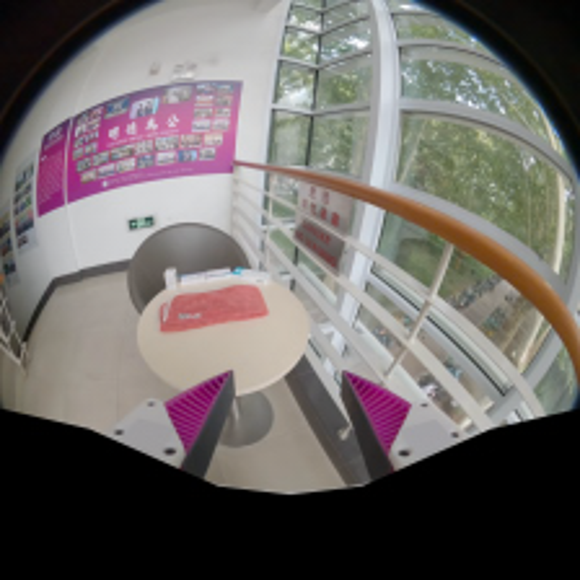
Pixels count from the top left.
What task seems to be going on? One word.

Folding

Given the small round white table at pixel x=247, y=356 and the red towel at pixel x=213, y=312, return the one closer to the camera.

The small round white table

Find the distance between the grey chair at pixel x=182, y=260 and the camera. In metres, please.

1.415 metres

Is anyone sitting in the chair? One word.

No

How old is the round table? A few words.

Can't tell from the photo

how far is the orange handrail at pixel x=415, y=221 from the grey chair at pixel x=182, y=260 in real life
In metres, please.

1.405 metres

